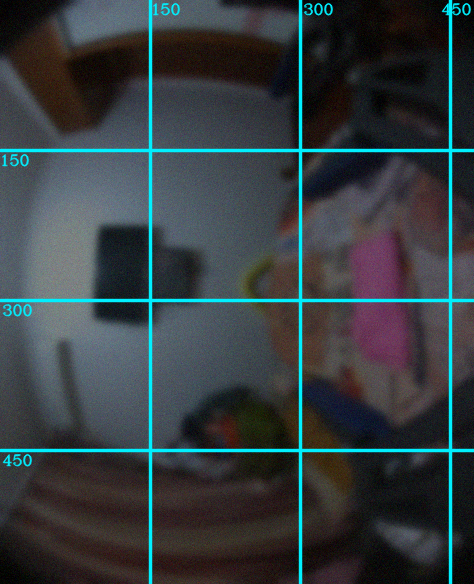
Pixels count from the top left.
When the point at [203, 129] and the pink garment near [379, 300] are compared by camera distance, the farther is the point at [203, 129].
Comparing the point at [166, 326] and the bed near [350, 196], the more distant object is the point at [166, 326].
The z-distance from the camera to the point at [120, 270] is 150 centimetres.
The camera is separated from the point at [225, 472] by 133 centimetres.
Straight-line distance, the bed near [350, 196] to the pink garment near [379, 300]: 29 centimetres.
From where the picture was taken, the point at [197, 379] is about 171 centimetres away.
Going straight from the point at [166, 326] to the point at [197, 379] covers 50 centimetres.
